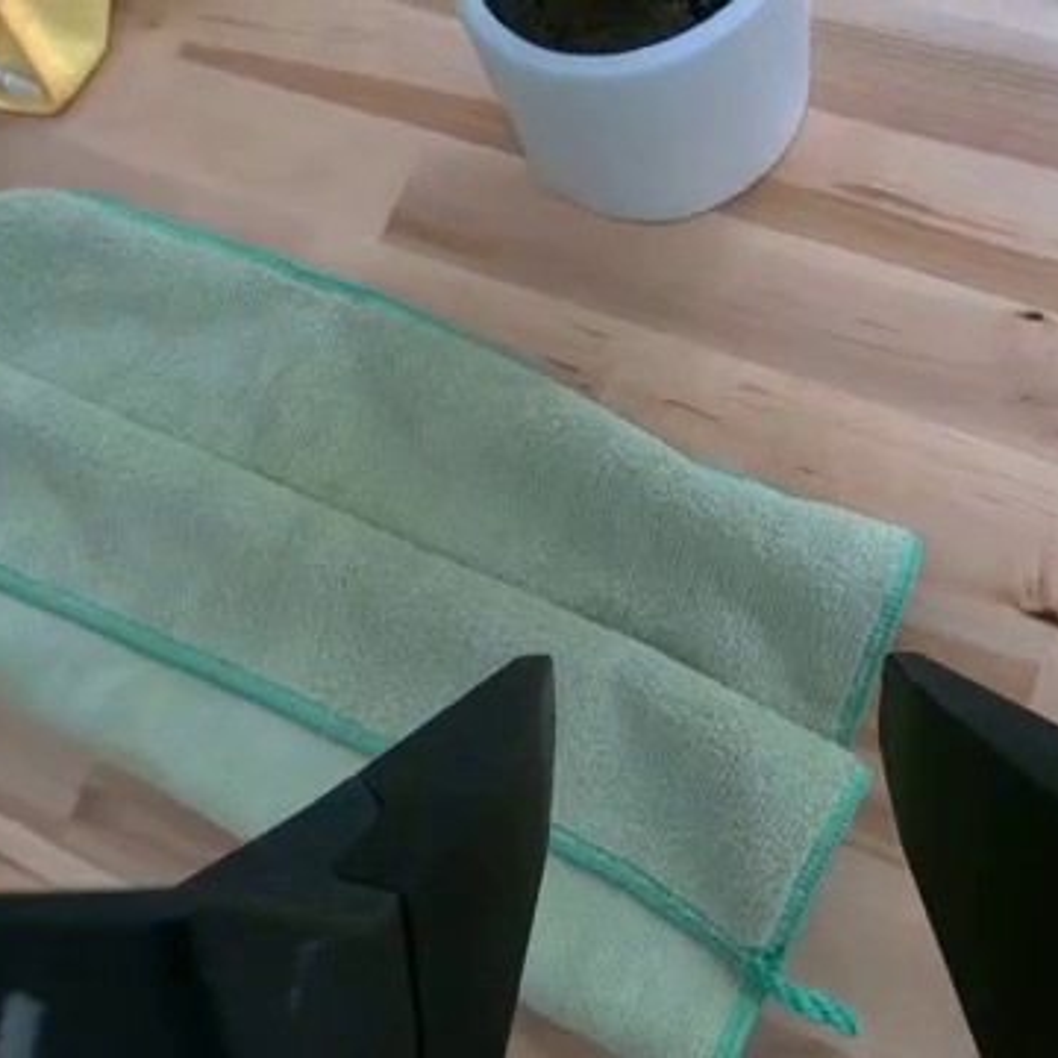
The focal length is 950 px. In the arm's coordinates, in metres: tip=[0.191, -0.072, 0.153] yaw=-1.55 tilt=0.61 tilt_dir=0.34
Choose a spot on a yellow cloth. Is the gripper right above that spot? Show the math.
Yellow cloth: pixel (16, 48)
Spot straight below the gripper: (801, 720)
Offset right in the picture: about -0.283 m
Offset up in the picture: about 0.247 m
Picture right, in the arm's axes = (cos(yaw), sin(yaw)) = (cos(-1.55), sin(-1.55)) = (0.021, -1.000)
Picture up, in the arm's axes = (-sin(yaw), cos(yaw)) = (1.000, 0.021)
Move = offset right * picture right + offset up * picture up = -0.283 * (0.021, -1.000) + 0.247 * (1.000, 0.021) = (0.241, 0.288) m
New position = tip + move = (0.191, -0.072) + (0.241, 0.288) = (0.432, 0.216) m
Distance to move = sqrt(0.241^2 + 0.288^2) = 0.376 m
Lined up (within 0.02 m)? 0.376 >= 0.02, so no
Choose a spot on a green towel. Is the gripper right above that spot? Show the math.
Green towel: pixel (160, 471)
Spot straight below the gripper: (801, 720)
Offset right in the picture: about -0.213 m
Offset up in the picture: about 0.082 m
Picture right, in the arm's axes = (cos(yaw), sin(yaw)) = (cos(-1.55), sin(-1.55)) = (0.021, -1.000)
Picture up, in the arm's axes = (-sin(yaw), cos(yaw)) = (1.000, 0.021)
Move = offset right * picture right + offset up * picture up = -0.213 * (0.021, -1.000) + 0.082 * (1.000, 0.021) = (0.078, 0.215) m
New position = tip + move = (0.191, -0.072) + (0.078, 0.215) = (0.269, 0.143) m
Distance to move = sqrt(0.078^2 + 0.215^2) = 0.229 m
Lined up (within 0.02 m)? 0.229 >= 0.02, so no
